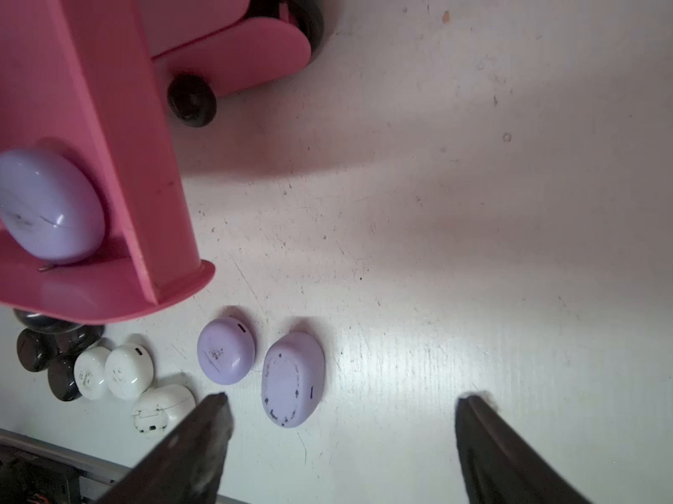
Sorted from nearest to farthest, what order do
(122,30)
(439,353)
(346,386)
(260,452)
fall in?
1. (122,30)
2. (439,353)
3. (346,386)
4. (260,452)

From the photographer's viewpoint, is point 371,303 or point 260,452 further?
point 260,452

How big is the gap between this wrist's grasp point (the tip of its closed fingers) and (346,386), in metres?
0.120

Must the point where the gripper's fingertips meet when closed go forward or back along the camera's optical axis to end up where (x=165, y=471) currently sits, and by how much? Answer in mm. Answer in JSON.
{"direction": "back", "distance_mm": 30}

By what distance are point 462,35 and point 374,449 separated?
0.260 m

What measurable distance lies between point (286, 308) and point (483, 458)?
0.167 meters

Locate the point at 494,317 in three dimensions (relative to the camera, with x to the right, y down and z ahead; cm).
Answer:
(9.7, 3.7, 16.8)

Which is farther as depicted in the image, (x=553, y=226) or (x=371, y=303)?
(x=371, y=303)

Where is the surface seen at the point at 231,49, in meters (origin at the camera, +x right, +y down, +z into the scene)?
(-0.061, -0.110, 0.168)

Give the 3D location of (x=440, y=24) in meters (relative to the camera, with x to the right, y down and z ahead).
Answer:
(0.064, -0.131, 0.171)

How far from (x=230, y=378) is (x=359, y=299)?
11.8cm

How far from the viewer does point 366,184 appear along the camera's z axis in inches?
7.62

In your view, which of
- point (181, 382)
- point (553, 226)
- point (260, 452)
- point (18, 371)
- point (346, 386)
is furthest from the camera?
point (18, 371)

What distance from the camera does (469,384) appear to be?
0.576 ft

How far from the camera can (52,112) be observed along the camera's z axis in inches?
5.34

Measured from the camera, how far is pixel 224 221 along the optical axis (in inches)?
9.48

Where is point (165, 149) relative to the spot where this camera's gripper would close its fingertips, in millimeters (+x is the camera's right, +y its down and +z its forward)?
(-67, -85, 10)

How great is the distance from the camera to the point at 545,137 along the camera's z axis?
15.3cm

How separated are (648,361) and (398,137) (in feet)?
0.592

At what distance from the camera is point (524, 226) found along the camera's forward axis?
159 millimetres

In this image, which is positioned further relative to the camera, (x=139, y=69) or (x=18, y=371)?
(x=18, y=371)

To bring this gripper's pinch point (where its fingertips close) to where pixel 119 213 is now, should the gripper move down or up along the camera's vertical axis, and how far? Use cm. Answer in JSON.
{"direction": "up", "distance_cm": 6.2}

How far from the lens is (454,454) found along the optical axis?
0.594 feet

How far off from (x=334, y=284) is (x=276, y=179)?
0.087 meters

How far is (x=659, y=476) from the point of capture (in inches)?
5.60

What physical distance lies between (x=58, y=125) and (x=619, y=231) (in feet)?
0.925

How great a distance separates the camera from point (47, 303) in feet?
0.372
